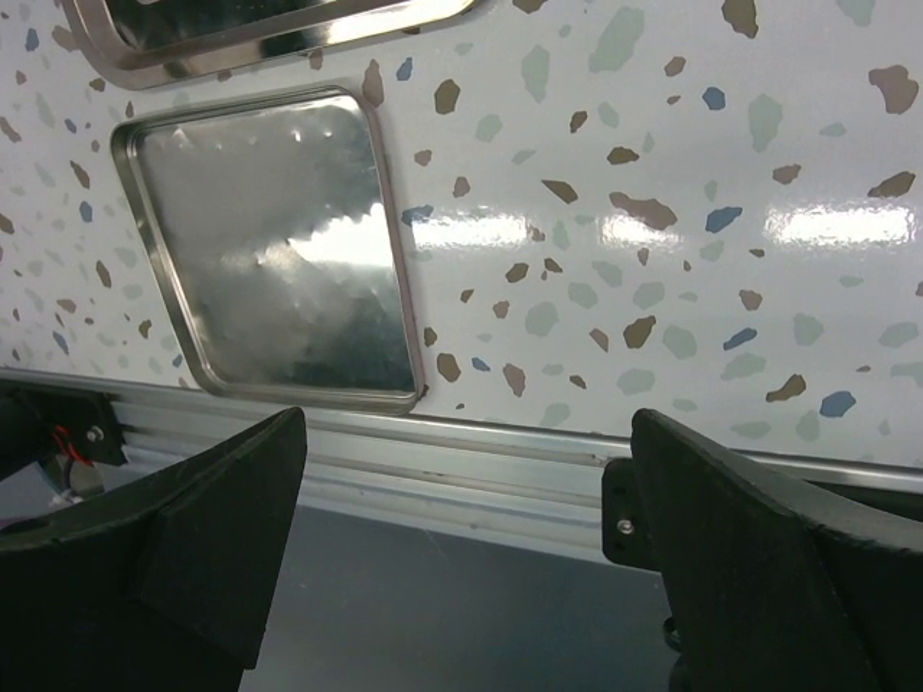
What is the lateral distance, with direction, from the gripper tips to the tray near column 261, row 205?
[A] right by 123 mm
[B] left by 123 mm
B
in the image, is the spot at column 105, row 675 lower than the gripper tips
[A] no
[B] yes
B
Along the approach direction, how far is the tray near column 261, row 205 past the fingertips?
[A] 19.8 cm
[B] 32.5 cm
A
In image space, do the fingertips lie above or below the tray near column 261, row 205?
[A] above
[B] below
B
